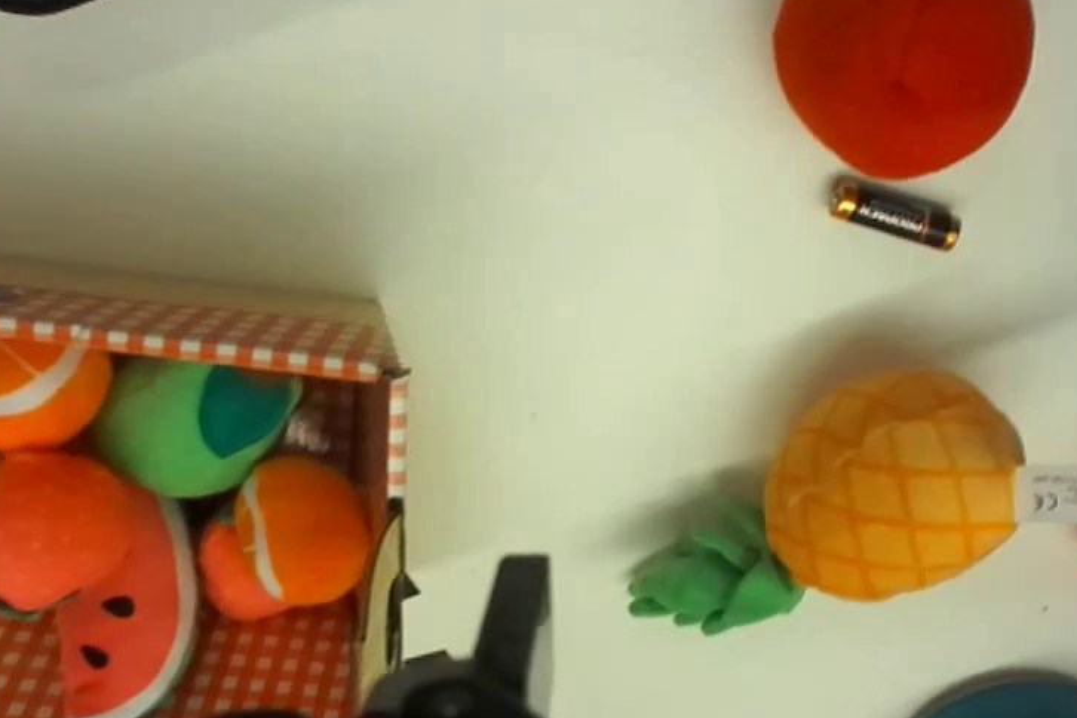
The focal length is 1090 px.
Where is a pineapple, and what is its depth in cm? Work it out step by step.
Pixel: (890, 484)
Endpoints: (766, 485), (1015, 485)
Span in the image = 1015 - 766 = 249 px
Real span: about 9.2 cm
Distance = focal length * real span / span in the image = 1090 * 9.2 / 249 = 40.3 cm
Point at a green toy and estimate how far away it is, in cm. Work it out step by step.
Pixel: (163, 420)
Endpoints: (99, 417), (275, 445)
Span in the image = sqrt((275 - 99)^2 + (445 - 417)^2) = 178 px
Real span: about 6.1 cm
Distance = focal length * real span / span in the image = 1090 * 6.1 / 178 = 37.4 cm
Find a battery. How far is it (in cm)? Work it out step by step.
Pixel: (895, 215)
Endpoints: (829, 192), (961, 233)
Span in the image = sqrt((961 - 829)^2 + (233 - 192)^2) = 138 px
Real span: about 5.3 cm
Distance = focal length * real span / span in the image = 1090 * 5.3 / 138 = 41.9 cm
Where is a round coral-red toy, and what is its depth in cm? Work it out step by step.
Pixel: (42, 515)
Endpoints: (5, 602), (97, 460)
Span in the image = sqrt((97 - 5)^2 + (602 - 460)^2) = 169 px
Real span: about 5.6 cm
Distance = focal length * real span / span in the image = 1090 * 5.6 / 169 = 36.1 cm
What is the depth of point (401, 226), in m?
0.42
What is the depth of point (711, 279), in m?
0.43
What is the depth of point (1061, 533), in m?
0.51
